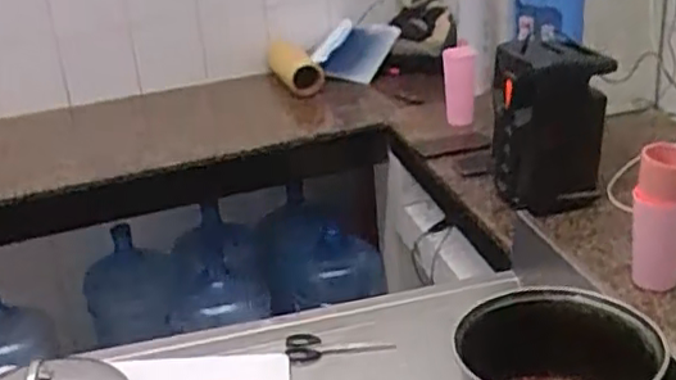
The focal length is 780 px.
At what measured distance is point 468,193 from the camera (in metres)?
1.57

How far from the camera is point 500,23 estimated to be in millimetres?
2250

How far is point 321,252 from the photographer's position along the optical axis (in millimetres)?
2292

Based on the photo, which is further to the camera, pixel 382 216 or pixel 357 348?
pixel 382 216

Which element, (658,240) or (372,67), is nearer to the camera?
(658,240)

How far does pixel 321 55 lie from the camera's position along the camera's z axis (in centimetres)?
250.7

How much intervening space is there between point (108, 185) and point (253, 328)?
2.790 feet

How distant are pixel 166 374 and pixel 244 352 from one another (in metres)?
0.12

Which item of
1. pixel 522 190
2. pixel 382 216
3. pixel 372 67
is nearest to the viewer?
pixel 522 190

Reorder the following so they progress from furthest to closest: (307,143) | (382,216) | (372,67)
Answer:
(372,67), (382,216), (307,143)

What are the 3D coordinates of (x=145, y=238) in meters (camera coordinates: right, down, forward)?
(-0.570, 0.142, 2.306)

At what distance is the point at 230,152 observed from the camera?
198.9 cm

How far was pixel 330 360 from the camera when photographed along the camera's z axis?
1.12m

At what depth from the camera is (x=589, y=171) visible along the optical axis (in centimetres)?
145.1

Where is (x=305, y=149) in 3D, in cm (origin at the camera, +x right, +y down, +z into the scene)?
(-8.3, -10.4, 200.3)

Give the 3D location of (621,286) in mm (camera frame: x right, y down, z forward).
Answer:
(434, 148, 1189)

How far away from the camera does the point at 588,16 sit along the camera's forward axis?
5.592ft

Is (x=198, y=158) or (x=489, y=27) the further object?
(x=489, y=27)

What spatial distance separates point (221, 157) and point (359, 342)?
92.0cm

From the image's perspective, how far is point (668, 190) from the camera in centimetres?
109.8

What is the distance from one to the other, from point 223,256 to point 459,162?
91.3 cm

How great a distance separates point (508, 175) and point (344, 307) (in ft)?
1.52

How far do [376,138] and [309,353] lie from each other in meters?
0.92
